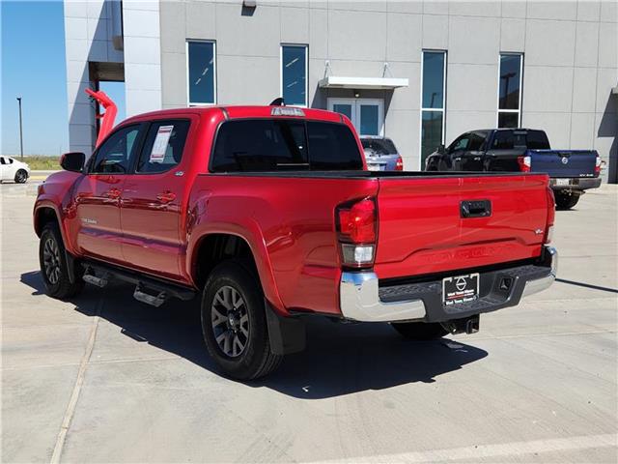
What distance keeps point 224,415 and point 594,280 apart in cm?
594

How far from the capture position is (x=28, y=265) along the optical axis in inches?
362

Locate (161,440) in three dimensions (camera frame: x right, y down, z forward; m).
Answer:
(-0.85, 1.20, 3.56)

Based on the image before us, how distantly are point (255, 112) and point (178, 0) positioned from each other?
1569 centimetres

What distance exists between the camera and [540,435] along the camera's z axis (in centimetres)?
366

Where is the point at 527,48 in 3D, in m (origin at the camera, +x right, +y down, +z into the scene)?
(7.71, -6.45, 21.75)

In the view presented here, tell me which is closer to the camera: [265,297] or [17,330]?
[265,297]

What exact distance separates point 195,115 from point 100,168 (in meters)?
1.68

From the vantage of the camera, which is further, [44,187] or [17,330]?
[44,187]

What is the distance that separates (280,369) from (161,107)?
1603 centimetres

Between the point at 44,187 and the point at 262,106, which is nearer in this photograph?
the point at 262,106

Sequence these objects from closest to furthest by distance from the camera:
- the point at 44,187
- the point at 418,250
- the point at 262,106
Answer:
the point at 418,250
the point at 262,106
the point at 44,187

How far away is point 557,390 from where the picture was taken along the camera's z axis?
14.3 feet

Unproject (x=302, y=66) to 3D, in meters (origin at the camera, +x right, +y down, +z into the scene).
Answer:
(-0.21, -5.46, 20.34)

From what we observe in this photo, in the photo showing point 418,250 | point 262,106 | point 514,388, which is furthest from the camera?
point 262,106

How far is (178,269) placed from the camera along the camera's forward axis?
4.88 meters

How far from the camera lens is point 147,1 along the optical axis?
18.8m

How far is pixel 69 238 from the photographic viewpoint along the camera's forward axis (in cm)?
653

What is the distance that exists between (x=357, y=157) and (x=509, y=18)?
18.3 m

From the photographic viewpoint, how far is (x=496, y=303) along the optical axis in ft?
13.6

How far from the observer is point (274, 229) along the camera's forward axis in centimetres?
391

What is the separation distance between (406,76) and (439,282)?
18.2 meters

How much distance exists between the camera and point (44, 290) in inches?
293
